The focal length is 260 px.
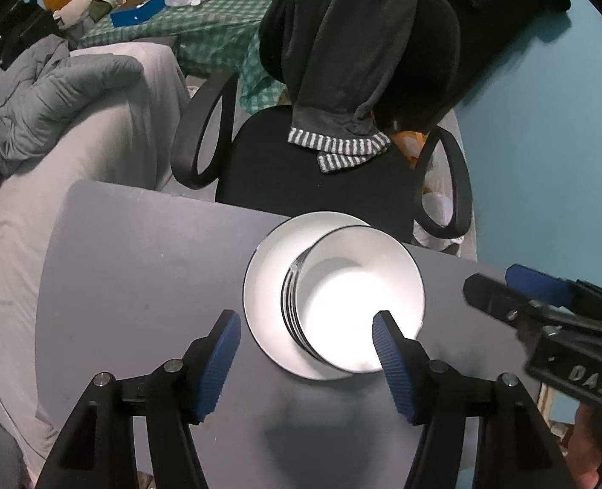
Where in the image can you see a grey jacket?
[72, 87]

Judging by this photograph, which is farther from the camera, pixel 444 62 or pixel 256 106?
pixel 256 106

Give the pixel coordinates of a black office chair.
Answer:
(328,189)

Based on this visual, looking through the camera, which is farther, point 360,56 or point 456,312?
point 360,56

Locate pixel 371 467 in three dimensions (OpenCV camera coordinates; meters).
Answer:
(0.093, 0.299, 0.246)

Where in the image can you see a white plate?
(264, 283)

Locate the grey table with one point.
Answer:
(136, 279)

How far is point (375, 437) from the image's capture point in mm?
260

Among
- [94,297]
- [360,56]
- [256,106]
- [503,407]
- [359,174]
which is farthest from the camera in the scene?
[256,106]

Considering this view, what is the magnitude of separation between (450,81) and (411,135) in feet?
1.20

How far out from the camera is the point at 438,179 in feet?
3.03

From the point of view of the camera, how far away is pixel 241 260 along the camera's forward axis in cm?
28.6

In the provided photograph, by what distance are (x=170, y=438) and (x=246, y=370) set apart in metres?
0.23

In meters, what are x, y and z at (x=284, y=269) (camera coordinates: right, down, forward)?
(-0.017, 0.025, 0.260)

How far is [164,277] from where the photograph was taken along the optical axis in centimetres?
26.6

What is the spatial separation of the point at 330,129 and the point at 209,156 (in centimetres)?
29.7

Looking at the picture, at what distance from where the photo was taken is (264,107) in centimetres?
109.2

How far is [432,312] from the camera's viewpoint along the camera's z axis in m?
0.31

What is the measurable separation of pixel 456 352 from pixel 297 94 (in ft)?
2.01

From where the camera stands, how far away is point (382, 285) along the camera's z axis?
0.682 ft

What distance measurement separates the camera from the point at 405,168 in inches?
24.32
